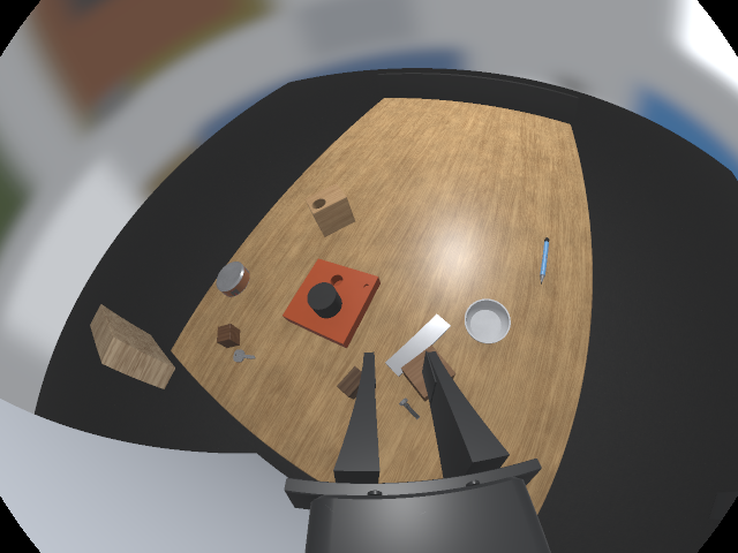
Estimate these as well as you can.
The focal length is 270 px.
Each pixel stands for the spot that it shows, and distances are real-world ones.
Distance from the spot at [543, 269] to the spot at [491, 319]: 157 millimetres
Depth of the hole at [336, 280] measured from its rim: 21 millimetres
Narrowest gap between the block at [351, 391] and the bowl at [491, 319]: 175 millimetres
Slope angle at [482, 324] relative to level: 0°
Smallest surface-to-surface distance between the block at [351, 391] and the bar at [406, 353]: 36 millimetres
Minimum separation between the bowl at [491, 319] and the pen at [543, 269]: 104 millimetres
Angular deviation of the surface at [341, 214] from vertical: 0°
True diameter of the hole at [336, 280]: 25 millimetres
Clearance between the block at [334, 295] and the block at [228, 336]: 119 millimetres
